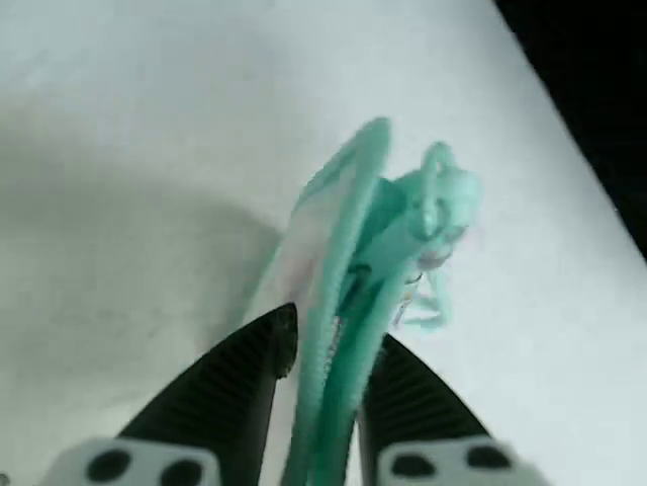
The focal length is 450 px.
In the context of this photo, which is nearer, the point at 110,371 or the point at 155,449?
the point at 155,449

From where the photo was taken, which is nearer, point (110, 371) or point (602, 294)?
point (110, 371)

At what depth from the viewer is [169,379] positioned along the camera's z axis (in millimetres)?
282

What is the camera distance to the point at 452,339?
0.339 metres

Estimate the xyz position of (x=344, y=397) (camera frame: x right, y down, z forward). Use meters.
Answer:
(0.003, 0.037, 0.111)

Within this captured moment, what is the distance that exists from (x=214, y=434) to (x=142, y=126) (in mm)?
254

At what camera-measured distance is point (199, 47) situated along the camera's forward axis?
0.303m

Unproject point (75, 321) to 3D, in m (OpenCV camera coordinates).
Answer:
(-0.152, 0.046, 0.270)

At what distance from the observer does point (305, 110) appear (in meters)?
0.320

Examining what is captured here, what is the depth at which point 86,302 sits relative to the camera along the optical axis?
27.3 cm

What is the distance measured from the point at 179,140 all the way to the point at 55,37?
0.309 feet

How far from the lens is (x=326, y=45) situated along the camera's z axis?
1.073 ft

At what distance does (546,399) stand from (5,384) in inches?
14.54

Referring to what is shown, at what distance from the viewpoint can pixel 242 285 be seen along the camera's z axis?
299 mm

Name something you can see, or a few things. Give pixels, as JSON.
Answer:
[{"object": "zip pull ring", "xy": [442, 199]}]

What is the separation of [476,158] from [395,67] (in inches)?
3.66

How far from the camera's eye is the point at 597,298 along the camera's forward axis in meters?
0.378

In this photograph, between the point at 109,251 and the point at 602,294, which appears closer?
the point at 109,251
